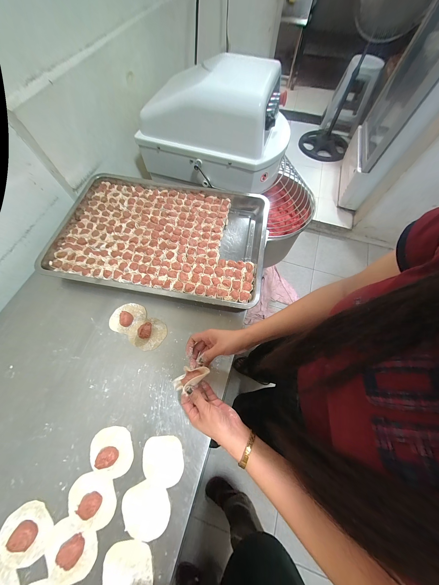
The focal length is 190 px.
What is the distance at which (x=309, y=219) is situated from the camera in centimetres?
83.8

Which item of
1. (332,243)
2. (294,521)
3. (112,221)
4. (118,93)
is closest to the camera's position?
(294,521)

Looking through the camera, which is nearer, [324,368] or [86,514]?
[324,368]

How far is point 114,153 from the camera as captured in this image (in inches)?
27.13

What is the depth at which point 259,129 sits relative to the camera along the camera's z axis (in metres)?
0.579

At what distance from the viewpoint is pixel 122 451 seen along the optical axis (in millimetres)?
375

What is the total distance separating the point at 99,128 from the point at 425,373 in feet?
3.065

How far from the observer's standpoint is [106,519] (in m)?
0.336

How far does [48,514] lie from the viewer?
0.338 m

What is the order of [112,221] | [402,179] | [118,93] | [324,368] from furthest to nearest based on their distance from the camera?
1. [402,179]
2. [118,93]
3. [112,221]
4. [324,368]

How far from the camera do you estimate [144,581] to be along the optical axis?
12.14 inches

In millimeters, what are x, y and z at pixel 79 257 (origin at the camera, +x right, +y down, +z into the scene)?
(-385, -97, 516)

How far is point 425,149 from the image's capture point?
37.17 inches

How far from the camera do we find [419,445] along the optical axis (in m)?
0.124

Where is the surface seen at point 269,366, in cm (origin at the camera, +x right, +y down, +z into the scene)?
(28.6, 42.5, 107.7)

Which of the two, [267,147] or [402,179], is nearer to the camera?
[267,147]

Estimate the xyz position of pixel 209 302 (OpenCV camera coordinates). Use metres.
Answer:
(-0.025, 0.024, 0.455)

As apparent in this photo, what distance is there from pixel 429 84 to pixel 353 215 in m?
0.742

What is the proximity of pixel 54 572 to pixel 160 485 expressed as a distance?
0.194 metres

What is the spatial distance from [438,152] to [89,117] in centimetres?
152.0

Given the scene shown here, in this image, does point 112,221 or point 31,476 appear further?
point 112,221

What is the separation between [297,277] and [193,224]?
1.108 m

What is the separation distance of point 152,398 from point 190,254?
1.193ft
